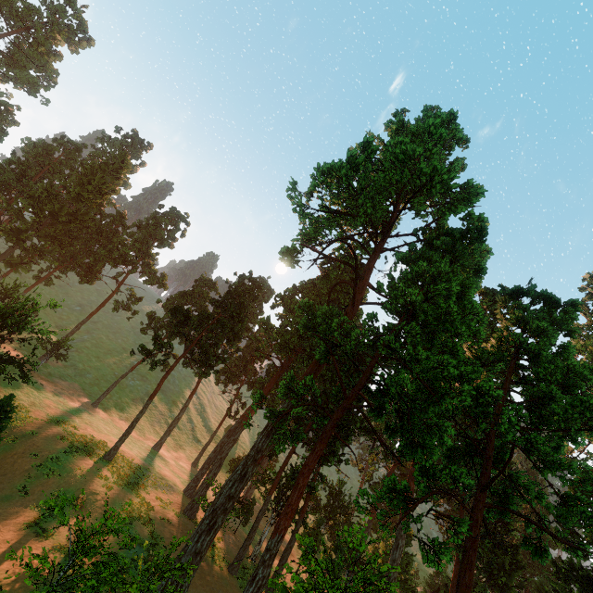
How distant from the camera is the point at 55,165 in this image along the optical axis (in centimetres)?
4781

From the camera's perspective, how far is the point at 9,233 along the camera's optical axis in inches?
1529

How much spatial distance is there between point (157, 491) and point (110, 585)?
75.3ft

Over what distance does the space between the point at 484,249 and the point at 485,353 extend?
11266mm

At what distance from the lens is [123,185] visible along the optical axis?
63.2 m

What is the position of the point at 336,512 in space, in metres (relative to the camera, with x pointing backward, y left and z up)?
(-39.34, -5.35, -28.71)

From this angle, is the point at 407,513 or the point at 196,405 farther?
the point at 196,405

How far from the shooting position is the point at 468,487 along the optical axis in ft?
47.1

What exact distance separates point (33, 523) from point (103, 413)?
24.3 m

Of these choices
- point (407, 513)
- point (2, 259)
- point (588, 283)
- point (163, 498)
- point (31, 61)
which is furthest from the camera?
point (31, 61)

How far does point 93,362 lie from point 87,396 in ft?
37.7

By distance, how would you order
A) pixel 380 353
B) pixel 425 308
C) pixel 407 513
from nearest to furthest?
pixel 407 513, pixel 425 308, pixel 380 353

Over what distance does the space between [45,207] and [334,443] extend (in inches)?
1957

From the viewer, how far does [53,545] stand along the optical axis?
17453 millimetres

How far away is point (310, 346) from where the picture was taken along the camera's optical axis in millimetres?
33469

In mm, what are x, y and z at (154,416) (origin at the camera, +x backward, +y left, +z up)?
(-50250, 24104, -20336)

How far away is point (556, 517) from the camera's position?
14.4 meters

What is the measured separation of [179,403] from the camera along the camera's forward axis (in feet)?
197

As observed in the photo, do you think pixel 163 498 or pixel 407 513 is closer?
pixel 407 513

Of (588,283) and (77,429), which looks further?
(588,283)

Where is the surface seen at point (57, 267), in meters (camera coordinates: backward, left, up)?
(-44.62, 35.91, 4.39)

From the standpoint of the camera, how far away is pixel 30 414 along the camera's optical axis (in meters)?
27.1

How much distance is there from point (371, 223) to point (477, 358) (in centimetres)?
1435
